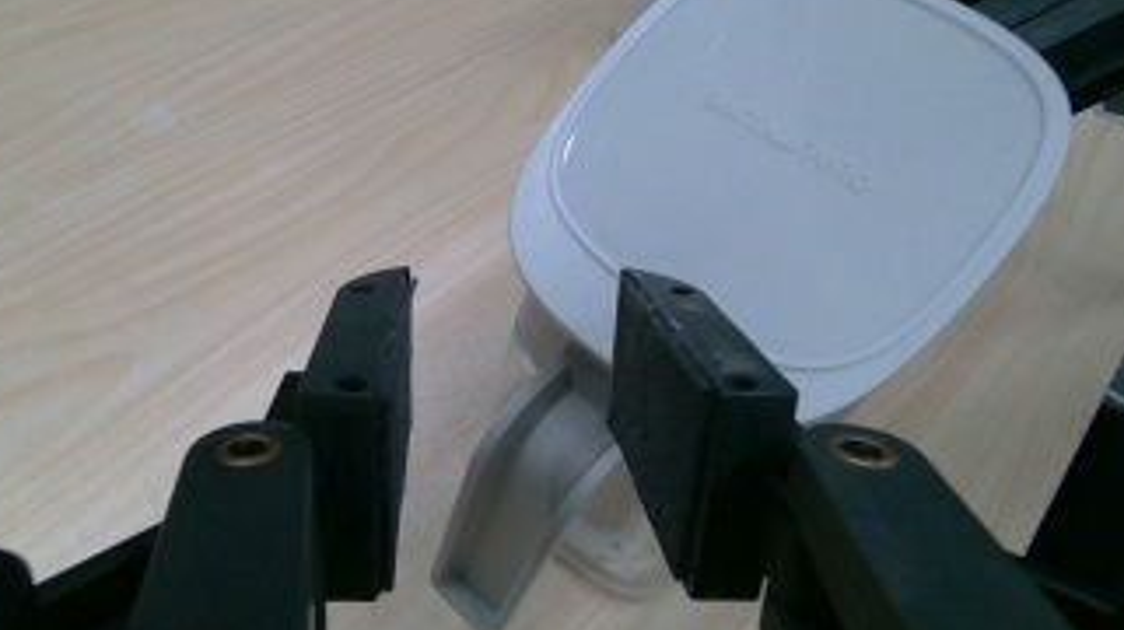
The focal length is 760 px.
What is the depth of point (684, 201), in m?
0.12
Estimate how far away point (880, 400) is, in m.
0.27
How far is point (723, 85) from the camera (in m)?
0.14
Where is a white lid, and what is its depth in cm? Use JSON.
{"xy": [803, 148], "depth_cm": 13.7}
